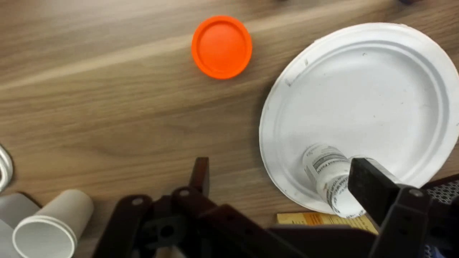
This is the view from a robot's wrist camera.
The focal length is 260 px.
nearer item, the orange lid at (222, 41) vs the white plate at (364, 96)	orange lid
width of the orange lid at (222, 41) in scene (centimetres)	5.0
